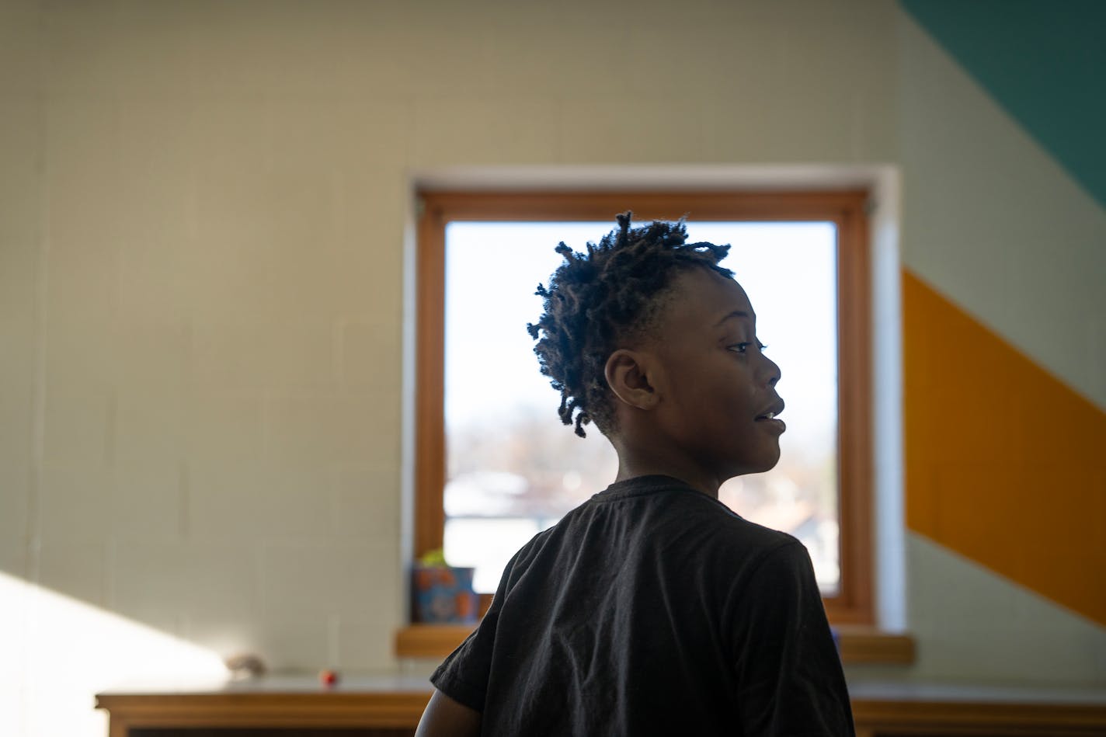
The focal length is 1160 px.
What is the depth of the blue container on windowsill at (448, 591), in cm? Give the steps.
Opposite edges: (411, 594), (477, 594)
True size ≈ 16.2 cm
Size in the image = 477 - 411 = 66 px
Depth = focal length * true size / size in the image = 1160 * 16.2 / 66 = 284.7 cm
